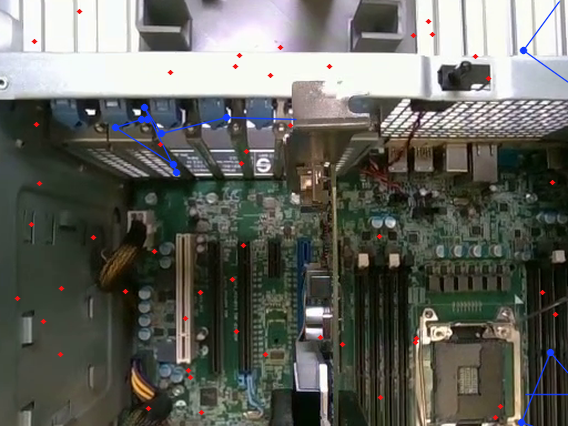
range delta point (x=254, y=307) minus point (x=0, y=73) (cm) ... 14.6
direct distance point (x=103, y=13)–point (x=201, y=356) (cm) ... 26.8
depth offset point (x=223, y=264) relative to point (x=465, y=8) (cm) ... -5.3
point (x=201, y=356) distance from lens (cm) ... 29.4
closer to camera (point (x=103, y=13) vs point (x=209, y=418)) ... point (x=209, y=418)
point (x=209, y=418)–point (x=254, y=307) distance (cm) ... 8.2
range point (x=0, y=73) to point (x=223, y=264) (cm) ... 18.0
